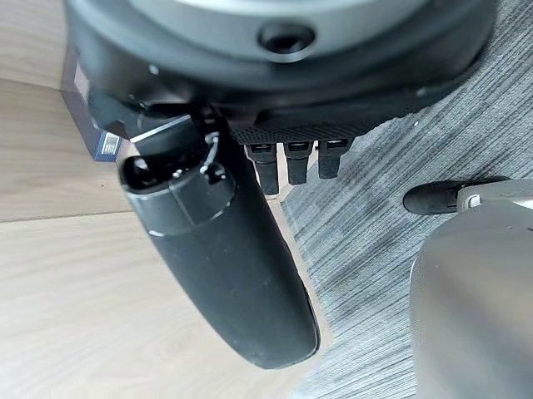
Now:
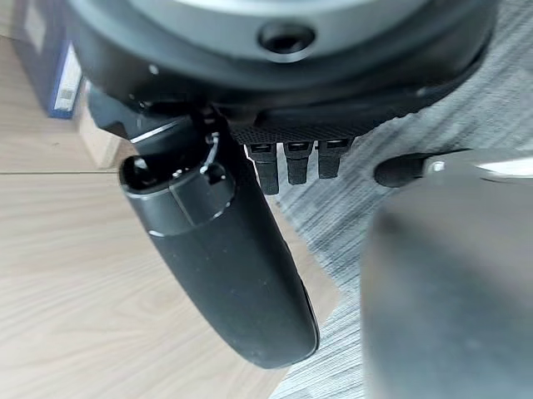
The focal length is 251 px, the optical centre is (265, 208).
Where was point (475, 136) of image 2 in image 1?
[508, 163]
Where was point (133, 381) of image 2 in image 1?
out of view
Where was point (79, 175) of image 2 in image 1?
[122, 214]
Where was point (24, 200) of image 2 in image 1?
[75, 241]
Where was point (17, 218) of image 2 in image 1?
[69, 258]
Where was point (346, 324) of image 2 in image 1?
[379, 357]
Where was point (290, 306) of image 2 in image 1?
on the gripper
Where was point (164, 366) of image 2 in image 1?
out of view
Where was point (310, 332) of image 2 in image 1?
on the gripper
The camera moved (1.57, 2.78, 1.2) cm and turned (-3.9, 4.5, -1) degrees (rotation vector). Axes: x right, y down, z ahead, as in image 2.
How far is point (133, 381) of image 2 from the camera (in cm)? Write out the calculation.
Same point in image 1: out of view, so can't triangulate
Depth by eye ≈ 32.8 cm
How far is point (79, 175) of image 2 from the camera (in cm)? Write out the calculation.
Same point in image 1: (122, 214)
Lens distortion: small
With the camera's turn undone = (122, 214) rotated by (3.9, -4.5, 1) degrees = (94, 194)
Shift in y = 194 - 175 = 19 px
Pixels from centre = 194 - 208 = -14 px
Depth = (focal length · move down - pixels from centre · move ahead) / shift = (251 · 2.78 - (-14) · 1.2) / 19 = (697.78 - (-16.8)) / 19 = 714.58 / 19 = 37.6 cm
